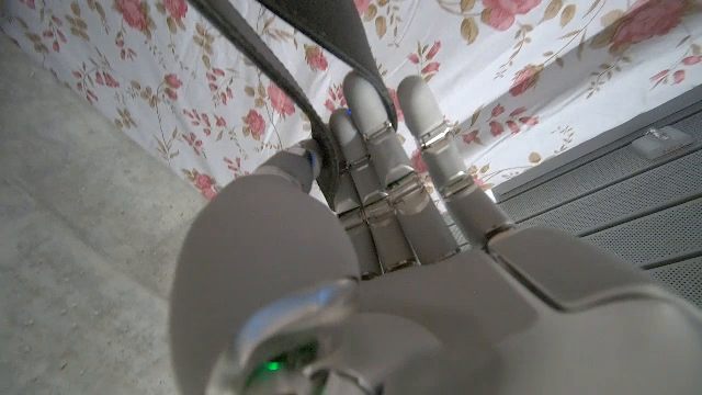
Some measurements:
- I'd like the distance from the camera to the spot at pixel <511, 35>. A rough figure will do.
- 31 cm
- Can you measure the spot at pixel <78, 76> to the spot at pixel <533, 136>? A rough figure will do.
- 92 cm
- In terms of distance to the camera, which is greater: the spot at pixel <78, 76> or the spot at pixel <351, 133>?
- The spot at pixel <78, 76>
